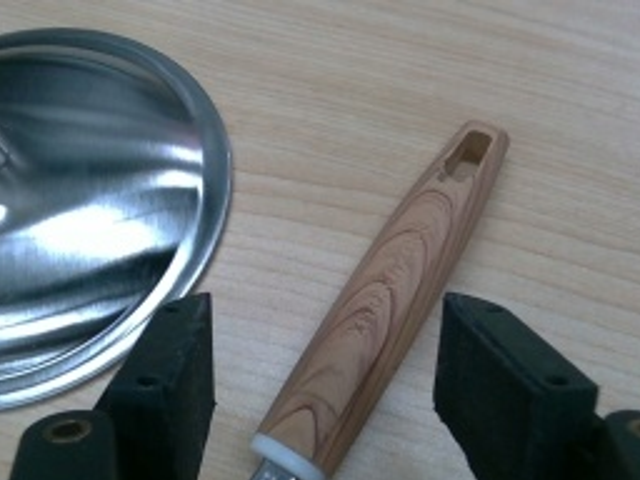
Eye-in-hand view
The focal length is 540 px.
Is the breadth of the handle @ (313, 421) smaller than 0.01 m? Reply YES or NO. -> NO
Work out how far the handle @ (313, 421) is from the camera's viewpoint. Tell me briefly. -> The scene depth at the handle @ (313, 421) is 0.13 m.
